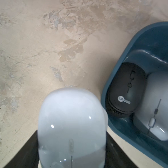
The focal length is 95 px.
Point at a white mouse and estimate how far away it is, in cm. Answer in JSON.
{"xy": [71, 120], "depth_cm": 7.4}
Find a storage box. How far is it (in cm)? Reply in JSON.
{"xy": [157, 33], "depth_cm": 14.7}
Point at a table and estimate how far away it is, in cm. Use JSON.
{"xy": [4, 58], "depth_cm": 23.7}
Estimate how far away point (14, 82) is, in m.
0.23
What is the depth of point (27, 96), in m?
0.22
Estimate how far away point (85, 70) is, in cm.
20.9
